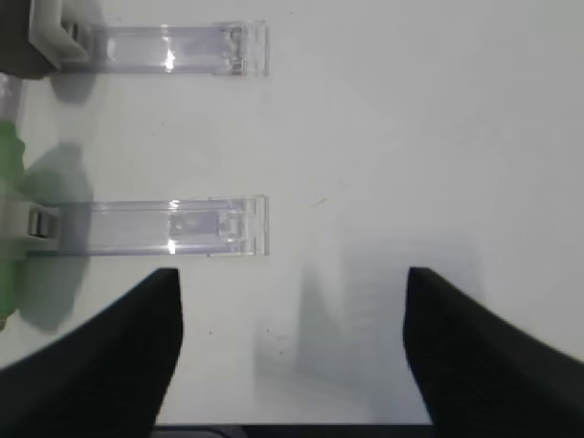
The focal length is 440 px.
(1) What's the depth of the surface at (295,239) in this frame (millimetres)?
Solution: Approx. 284 millimetres
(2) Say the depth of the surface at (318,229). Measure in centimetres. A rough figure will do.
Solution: Approx. 29 centimetres
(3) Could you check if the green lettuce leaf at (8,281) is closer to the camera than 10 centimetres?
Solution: No
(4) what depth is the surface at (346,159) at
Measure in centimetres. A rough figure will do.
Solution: Approx. 30 centimetres
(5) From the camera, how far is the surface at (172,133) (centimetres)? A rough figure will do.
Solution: Approx. 30 centimetres
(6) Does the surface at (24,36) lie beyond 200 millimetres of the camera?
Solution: Yes
